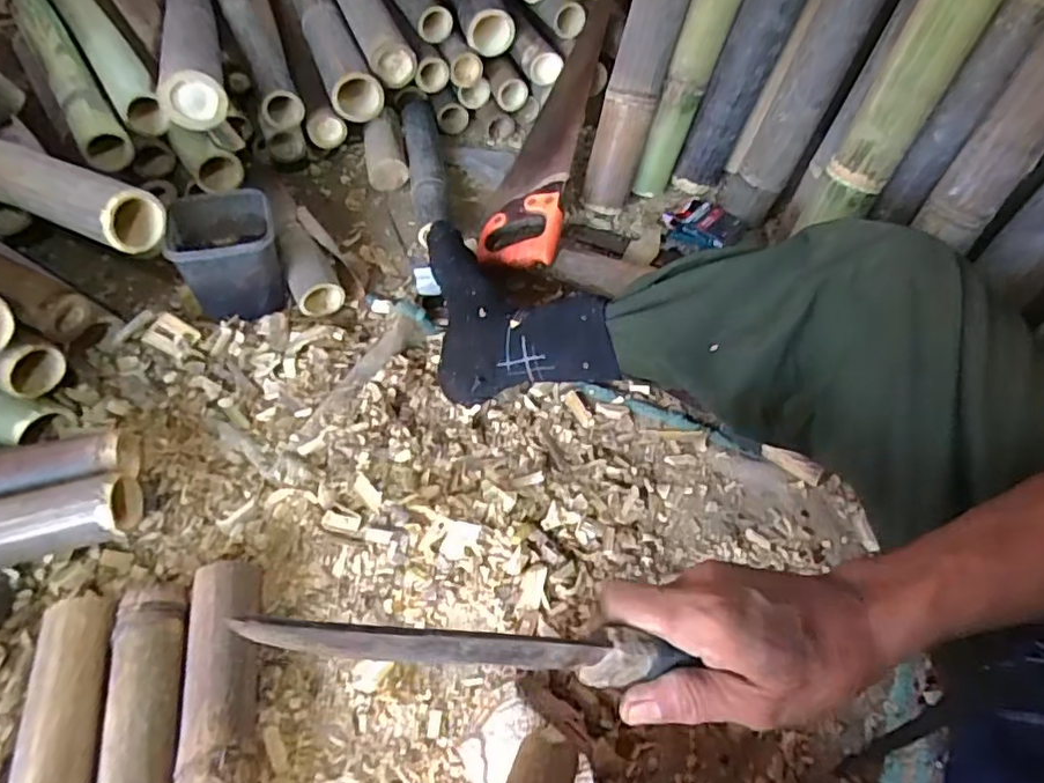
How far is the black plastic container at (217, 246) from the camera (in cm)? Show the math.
Opposite edges: (225, 192), (225, 320)
Actual size ≈ 15.5 cm
Size in the image = 320 - 192 = 128 px
Focal length ≈ 650 px
Distance = focal length · actual size / size in the image = 650 · 15.5 / 128 = 78.7 cm
